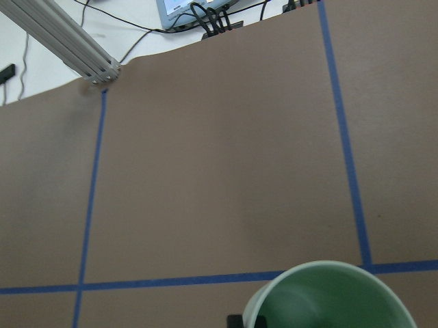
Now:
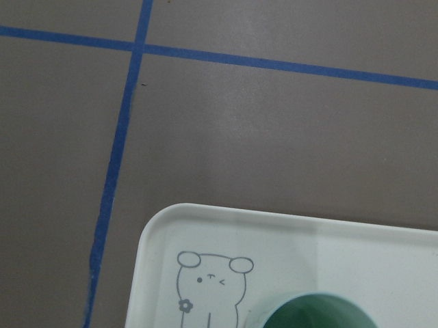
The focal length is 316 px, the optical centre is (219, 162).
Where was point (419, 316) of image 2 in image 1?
out of view
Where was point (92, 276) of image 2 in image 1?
out of view
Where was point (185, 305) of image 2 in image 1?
out of view
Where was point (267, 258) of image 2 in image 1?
out of view
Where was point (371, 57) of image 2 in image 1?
out of view
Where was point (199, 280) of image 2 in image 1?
out of view
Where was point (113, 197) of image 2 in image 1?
out of view
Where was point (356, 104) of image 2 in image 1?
out of view
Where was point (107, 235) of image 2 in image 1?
out of view
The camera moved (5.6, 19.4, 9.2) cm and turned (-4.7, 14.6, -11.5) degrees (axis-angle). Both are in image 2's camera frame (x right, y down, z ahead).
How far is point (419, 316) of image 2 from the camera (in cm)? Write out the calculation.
Match in image 1: out of view, so can't triangulate
Estimated depth ≈ 25.1 cm
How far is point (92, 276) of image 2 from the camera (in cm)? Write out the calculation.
Match in image 1: out of view, so can't triangulate
Estimated depth ≈ 24.4 cm
